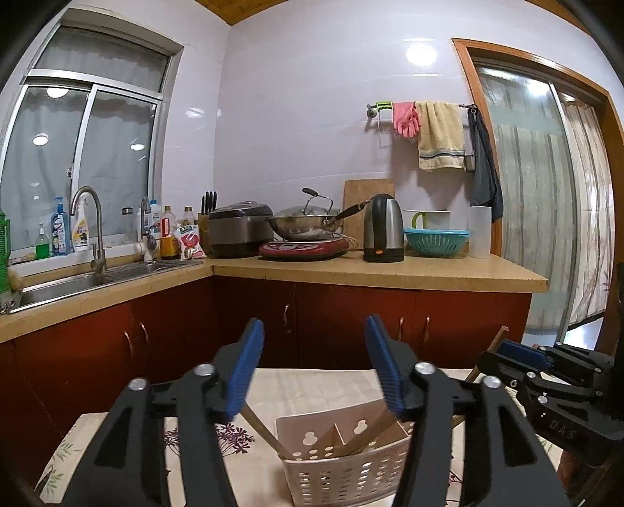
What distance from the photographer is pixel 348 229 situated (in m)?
1.138

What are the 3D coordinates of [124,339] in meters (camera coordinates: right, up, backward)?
(-0.541, -0.221, -0.499)

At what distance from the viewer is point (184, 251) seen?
994 millimetres

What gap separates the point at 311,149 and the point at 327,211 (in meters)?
0.543

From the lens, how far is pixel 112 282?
549 mm

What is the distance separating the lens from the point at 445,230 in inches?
30.85

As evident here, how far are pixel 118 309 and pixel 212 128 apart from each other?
147.7 cm

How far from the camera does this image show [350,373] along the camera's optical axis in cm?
51.2

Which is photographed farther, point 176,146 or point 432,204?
point 176,146

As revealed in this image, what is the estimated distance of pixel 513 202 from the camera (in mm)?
1031

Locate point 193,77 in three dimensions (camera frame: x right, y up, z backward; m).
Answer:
(-0.853, 1.312, -1.150)

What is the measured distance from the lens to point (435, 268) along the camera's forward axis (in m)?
0.652

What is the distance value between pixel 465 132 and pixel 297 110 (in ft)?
3.114

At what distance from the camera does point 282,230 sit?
37.15 inches

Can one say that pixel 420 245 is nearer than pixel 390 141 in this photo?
Yes

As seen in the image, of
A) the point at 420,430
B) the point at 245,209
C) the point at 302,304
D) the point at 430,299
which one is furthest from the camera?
the point at 245,209

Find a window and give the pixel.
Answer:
(82,156)

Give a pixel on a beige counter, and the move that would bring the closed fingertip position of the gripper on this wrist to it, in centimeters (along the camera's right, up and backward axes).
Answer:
[390, 269], offset (22.2, 1.5, -53.1)

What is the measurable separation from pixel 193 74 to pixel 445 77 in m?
1.632
